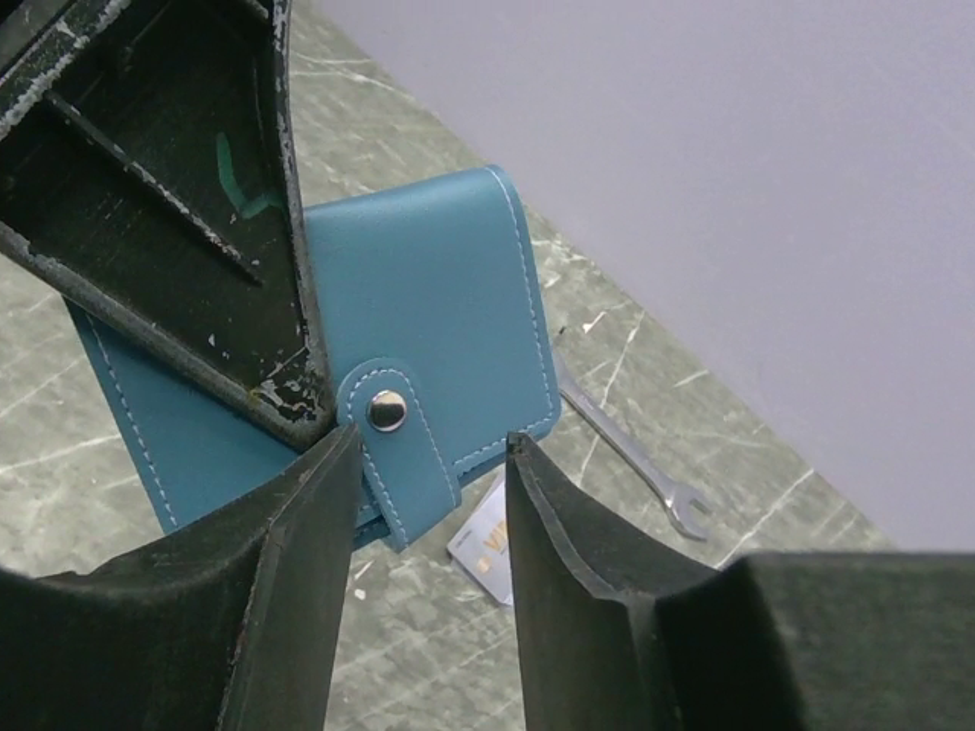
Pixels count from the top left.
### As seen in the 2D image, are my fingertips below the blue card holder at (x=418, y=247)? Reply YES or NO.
YES

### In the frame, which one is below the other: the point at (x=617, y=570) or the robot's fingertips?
the point at (x=617, y=570)

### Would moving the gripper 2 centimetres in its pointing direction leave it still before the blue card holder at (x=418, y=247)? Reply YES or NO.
YES

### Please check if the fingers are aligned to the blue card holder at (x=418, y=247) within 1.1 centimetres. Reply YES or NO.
NO

